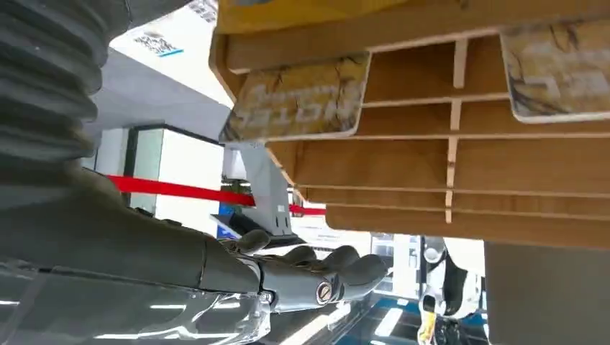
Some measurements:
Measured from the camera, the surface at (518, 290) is 256 mm away.
